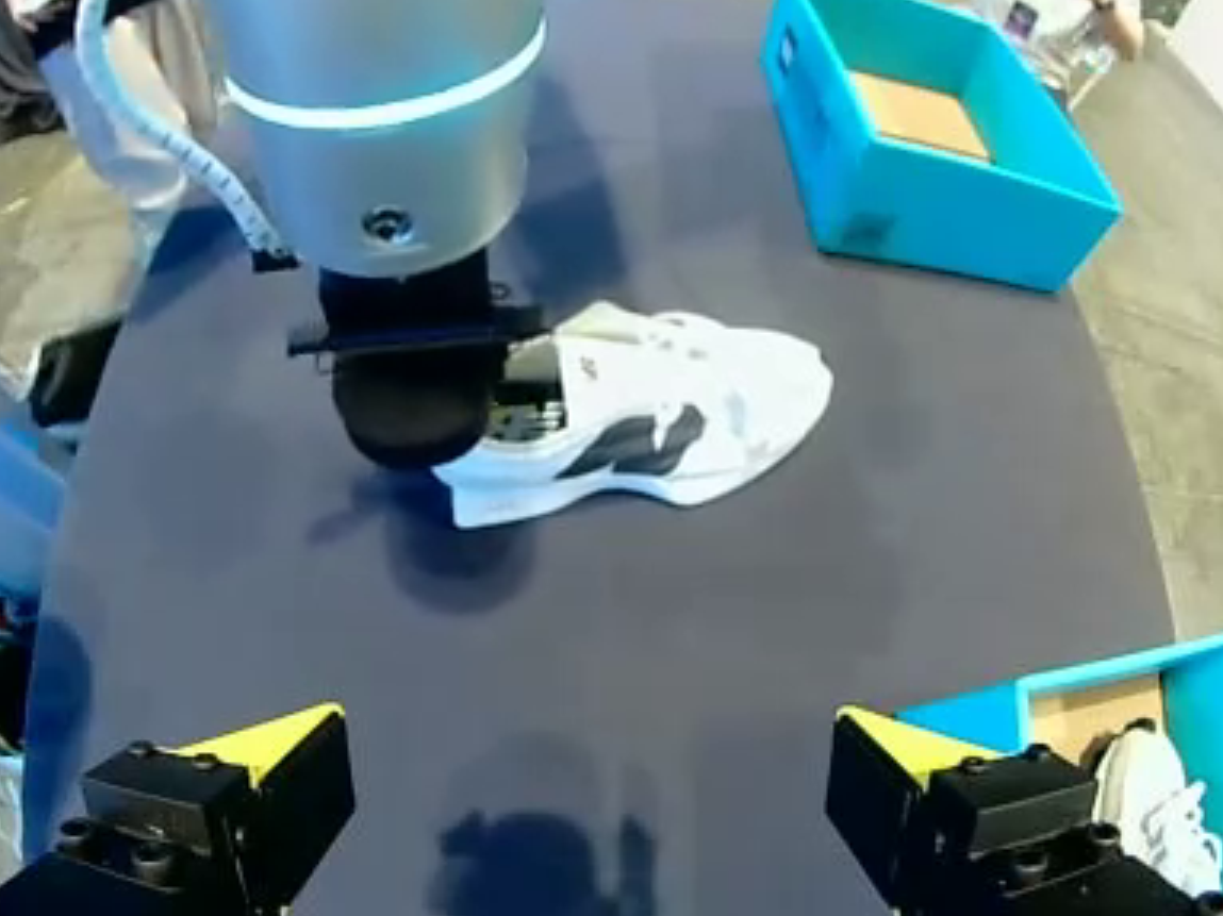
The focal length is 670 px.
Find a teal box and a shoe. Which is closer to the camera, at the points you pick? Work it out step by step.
Teal box: at (1029, 215), depth ≈ 49.5 cm
Shoe: at (681, 406), depth ≈ 40.5 cm
Compare the depths: 40.5 < 49.5
Closer: shoe
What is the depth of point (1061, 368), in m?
0.552
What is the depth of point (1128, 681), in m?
0.417
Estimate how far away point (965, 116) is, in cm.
71.5
